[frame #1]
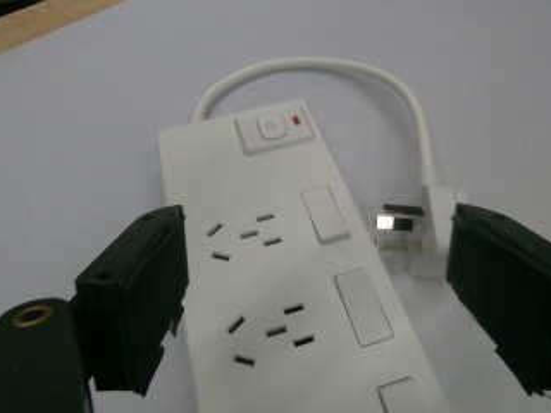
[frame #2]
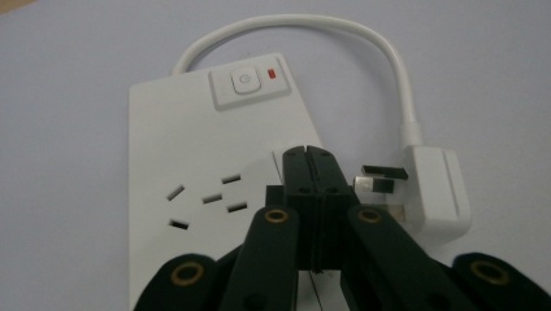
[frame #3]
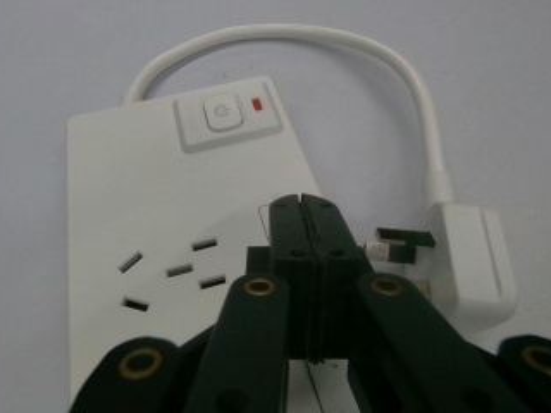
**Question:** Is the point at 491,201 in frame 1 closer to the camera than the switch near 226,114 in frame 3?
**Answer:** No.

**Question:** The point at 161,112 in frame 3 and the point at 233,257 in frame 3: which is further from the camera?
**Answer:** The point at 161,112 in frame 3.

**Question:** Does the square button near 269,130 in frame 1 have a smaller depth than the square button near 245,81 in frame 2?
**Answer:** No.

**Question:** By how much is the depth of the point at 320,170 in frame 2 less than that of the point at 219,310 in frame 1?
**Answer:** 0.061 m.

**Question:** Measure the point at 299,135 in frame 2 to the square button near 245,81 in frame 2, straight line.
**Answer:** Around 0.041 m.

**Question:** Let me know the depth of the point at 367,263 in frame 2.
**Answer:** Around 0.060 m.

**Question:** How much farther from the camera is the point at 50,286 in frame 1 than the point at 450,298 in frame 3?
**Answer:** 0.077 m.

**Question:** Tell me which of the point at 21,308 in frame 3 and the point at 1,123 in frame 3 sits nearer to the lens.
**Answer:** The point at 21,308 in frame 3.

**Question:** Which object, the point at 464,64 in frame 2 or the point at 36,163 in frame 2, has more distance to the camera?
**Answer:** The point at 464,64 in frame 2.

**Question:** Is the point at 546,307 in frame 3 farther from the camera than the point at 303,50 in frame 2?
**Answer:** No.

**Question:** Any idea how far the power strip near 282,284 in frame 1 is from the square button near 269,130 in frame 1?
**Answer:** Around 0.085 m.

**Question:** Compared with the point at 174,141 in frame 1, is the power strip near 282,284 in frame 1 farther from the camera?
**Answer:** No.

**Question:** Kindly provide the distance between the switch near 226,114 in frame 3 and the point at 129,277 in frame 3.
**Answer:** Around 0.070 m.

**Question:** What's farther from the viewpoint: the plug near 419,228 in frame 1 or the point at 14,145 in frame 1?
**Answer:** The point at 14,145 in frame 1.

